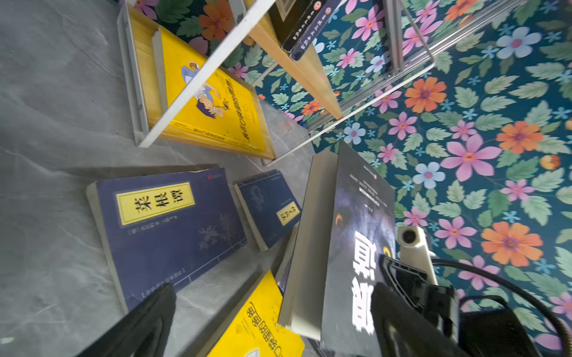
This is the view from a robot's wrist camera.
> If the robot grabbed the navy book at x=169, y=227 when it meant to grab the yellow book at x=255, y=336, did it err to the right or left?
Left
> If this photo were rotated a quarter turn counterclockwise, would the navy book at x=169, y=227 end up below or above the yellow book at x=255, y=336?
Below
